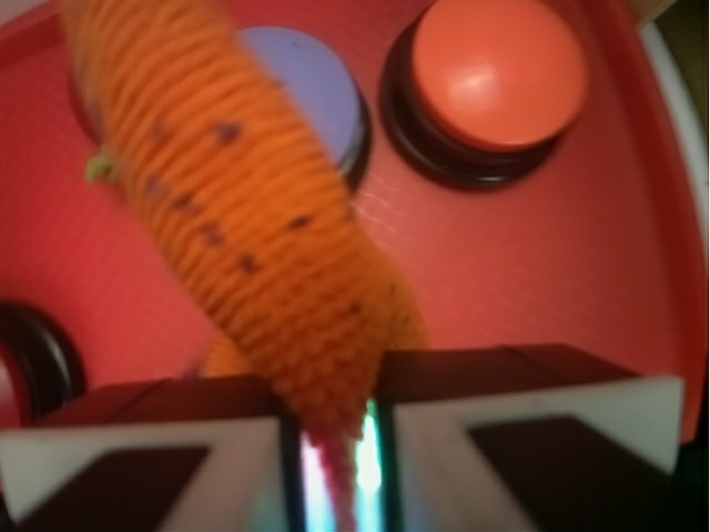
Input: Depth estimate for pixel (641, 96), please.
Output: ~6.2 inches.
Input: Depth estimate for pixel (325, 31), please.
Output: ~6.7 inches.
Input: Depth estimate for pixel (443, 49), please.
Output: ~5.0 inches.
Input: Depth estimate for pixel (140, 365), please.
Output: ~6.7 inches.
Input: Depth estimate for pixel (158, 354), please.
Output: ~6.7 inches.
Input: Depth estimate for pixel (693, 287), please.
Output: ~6.2 inches.
